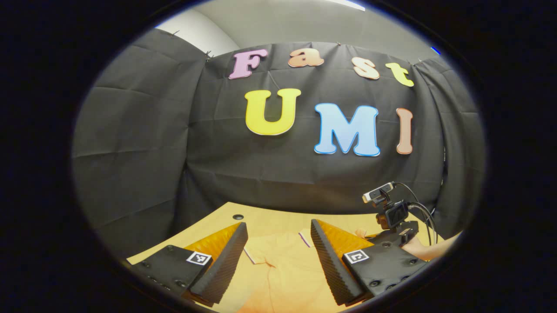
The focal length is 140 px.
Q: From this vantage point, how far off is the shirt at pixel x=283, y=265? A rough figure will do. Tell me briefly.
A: 323 millimetres or so.
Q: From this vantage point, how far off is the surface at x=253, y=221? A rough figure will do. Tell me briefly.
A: 617 millimetres or so.
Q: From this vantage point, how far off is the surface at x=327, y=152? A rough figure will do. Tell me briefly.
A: 699 millimetres or so.
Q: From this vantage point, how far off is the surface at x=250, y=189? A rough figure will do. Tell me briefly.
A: 810 millimetres or so.
